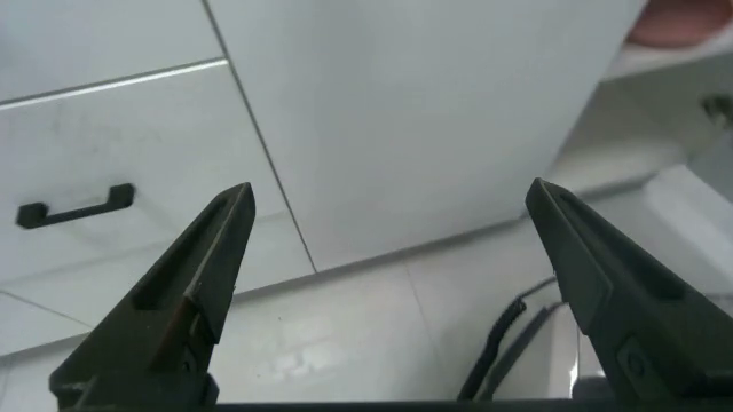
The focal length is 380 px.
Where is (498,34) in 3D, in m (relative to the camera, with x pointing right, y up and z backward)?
(0.125, 0.165, -0.344)

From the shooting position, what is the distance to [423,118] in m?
0.41

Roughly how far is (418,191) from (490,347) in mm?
350

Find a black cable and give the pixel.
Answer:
(494, 337)

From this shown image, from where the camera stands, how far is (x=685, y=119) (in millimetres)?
708

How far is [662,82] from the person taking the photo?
0.73 meters

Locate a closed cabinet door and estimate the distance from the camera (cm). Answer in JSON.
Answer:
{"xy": [435, 104], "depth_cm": 39.6}

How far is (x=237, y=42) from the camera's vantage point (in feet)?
0.91

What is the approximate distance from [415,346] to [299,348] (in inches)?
8.44

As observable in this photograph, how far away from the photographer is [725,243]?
2.618 feet

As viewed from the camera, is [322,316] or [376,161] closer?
[376,161]

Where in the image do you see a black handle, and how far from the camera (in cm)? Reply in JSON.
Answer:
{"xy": [76, 210], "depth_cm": 35.1}

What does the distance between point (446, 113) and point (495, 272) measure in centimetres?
45.3

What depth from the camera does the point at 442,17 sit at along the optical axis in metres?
0.31

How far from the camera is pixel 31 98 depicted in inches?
10.71

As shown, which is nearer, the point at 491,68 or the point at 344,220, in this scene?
the point at 491,68

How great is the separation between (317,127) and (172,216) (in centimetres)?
20.0

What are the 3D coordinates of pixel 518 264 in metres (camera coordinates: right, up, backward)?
(0.318, -0.109, -0.767)

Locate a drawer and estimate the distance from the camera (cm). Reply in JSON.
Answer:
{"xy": [115, 137], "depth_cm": 31.5}

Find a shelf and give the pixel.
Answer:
(671, 63)

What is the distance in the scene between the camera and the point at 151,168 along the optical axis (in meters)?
0.35

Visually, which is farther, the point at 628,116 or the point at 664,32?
the point at 628,116

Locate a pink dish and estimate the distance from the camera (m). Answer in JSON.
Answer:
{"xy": [687, 21], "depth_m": 0.462}
